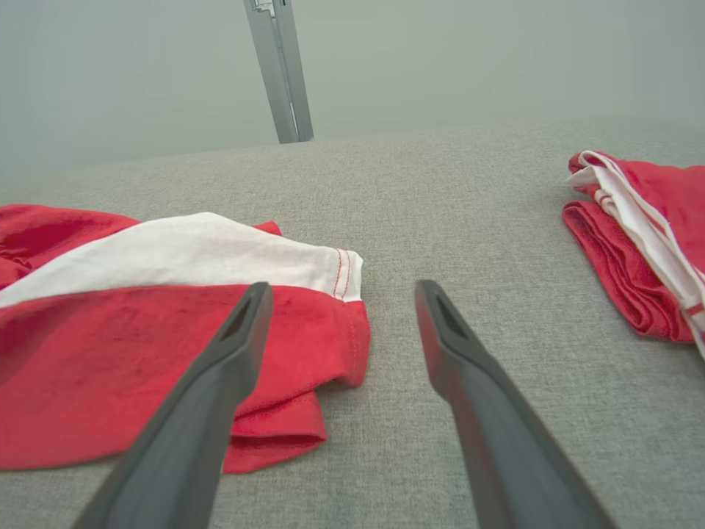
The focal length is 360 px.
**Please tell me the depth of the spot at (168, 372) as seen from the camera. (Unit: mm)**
Approximately 178 mm.

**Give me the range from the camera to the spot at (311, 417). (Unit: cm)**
15.7 cm or so.

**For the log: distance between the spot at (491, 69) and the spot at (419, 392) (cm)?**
My estimate is 58.1 cm.

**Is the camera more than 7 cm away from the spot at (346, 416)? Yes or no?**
Yes.

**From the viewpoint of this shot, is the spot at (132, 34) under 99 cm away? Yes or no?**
Yes.

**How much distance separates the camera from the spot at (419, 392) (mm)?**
The camera is 171 mm from the spot at (419, 392).

